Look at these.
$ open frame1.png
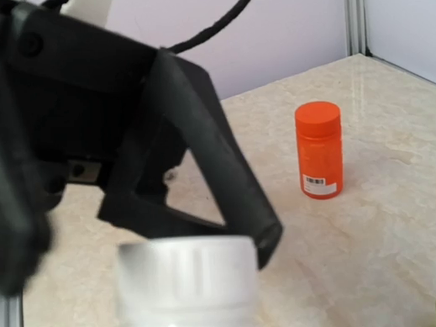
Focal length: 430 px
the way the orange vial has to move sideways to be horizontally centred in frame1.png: left.
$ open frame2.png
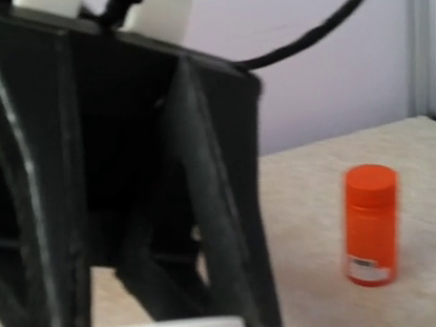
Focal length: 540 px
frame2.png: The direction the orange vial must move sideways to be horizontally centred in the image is left.
